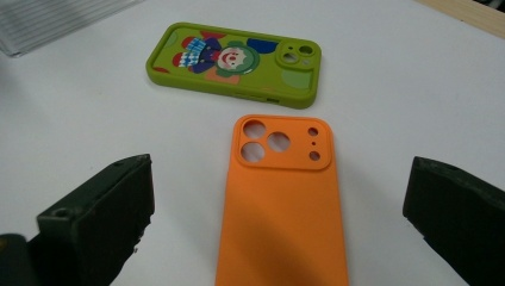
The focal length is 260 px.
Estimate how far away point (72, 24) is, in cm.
27.8
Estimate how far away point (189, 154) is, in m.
0.20
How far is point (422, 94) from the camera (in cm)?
22.6
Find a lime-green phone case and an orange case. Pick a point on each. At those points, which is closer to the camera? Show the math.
Lime-green phone case: pixel (226, 62), depth ≈ 23.2 cm
Orange case: pixel (282, 247), depth ≈ 15.3 cm
Depths: 15.3 < 23.2
Answer: orange case
